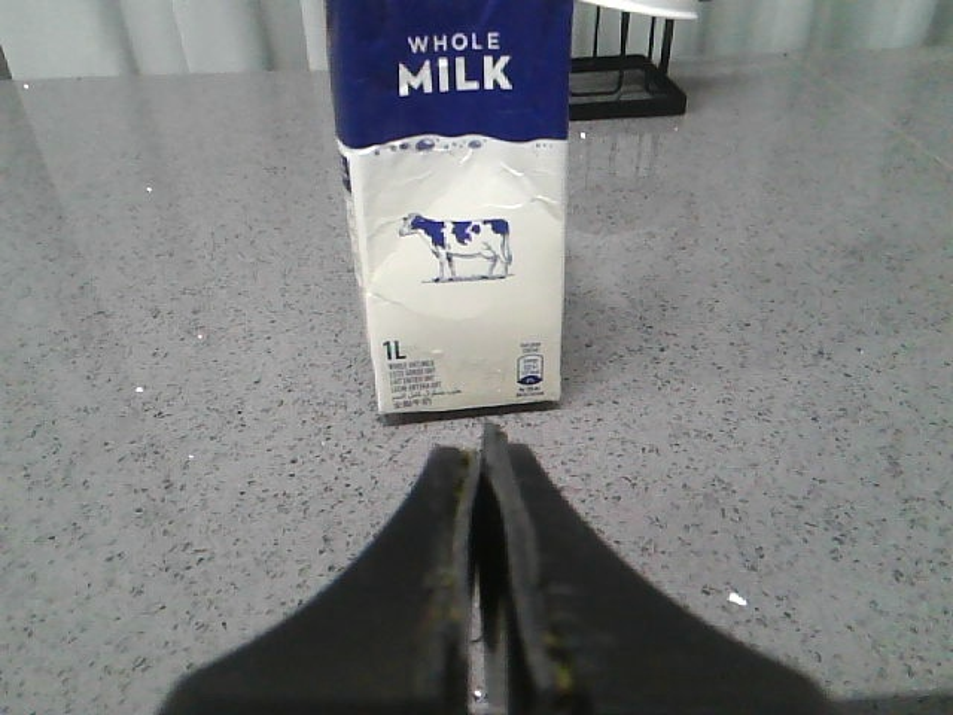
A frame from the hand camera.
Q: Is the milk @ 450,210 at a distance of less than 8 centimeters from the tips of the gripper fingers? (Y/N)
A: N.
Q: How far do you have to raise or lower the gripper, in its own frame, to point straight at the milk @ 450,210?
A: 2.2 centimeters up.
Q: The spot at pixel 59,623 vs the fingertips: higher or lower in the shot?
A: Lower.
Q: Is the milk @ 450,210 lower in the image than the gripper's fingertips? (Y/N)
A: N.
